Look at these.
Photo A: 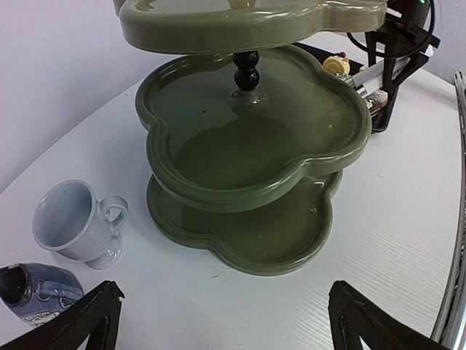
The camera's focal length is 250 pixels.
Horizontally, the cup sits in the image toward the left.
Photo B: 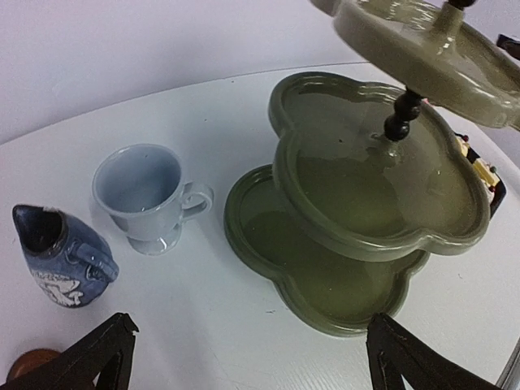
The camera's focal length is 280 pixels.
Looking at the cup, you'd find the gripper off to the right in this shot.
